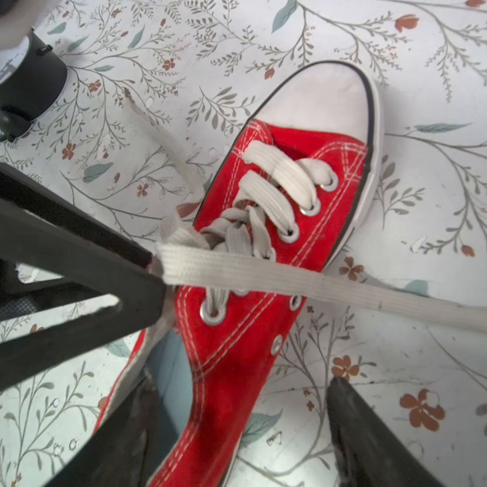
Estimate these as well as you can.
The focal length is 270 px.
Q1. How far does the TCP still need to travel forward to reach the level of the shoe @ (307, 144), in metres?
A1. Approximately 0.085 m.

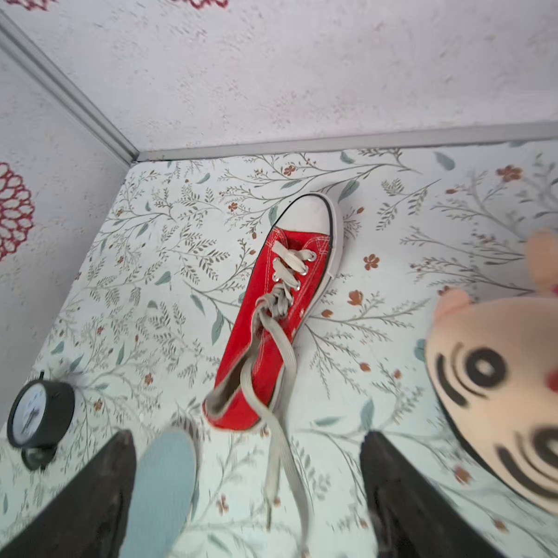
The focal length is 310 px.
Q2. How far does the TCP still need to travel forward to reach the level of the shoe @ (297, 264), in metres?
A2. Approximately 0.220 m.

